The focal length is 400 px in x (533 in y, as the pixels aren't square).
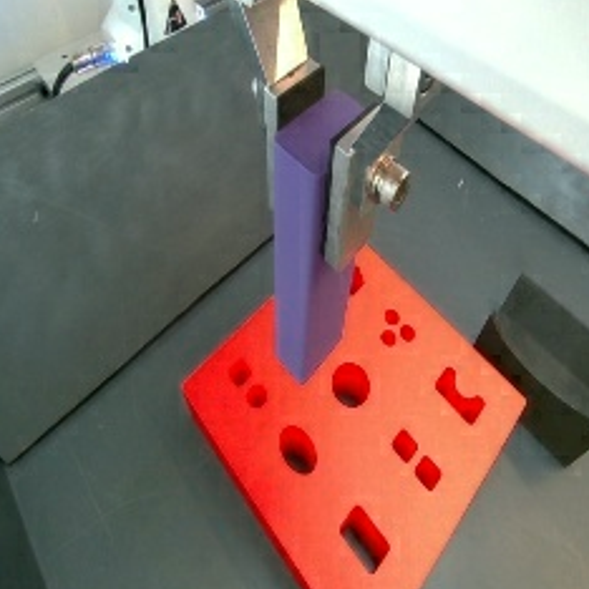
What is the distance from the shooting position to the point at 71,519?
1.167 ft

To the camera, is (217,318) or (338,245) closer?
(338,245)

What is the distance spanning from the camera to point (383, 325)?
1.306 ft

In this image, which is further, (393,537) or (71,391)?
(71,391)

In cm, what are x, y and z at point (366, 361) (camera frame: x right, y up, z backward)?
(6.9, -4.8, -38.0)

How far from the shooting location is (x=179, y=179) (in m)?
0.430

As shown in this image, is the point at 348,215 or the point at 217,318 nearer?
the point at 348,215

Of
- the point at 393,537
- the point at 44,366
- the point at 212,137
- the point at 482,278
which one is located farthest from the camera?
the point at 482,278

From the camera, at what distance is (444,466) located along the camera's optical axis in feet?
1.095

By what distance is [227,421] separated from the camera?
350 millimetres

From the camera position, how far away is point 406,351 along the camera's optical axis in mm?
385

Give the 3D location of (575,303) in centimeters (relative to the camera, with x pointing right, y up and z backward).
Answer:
(34.2, -0.8, -47.7)

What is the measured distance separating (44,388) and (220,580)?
0.703 ft

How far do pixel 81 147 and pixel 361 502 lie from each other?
1.125ft

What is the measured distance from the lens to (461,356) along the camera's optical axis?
384 millimetres

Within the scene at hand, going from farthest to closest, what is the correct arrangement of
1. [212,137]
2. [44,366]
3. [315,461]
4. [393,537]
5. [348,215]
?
[212,137] → [44,366] → [315,461] → [393,537] → [348,215]

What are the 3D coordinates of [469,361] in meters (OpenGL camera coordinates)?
(0.170, -0.049, -0.381)

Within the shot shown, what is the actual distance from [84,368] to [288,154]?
1.154ft

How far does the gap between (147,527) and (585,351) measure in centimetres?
46.2

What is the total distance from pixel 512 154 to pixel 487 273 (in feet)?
0.517

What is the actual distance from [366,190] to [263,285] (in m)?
0.370

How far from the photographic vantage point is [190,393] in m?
0.361

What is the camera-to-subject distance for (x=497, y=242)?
0.520 meters
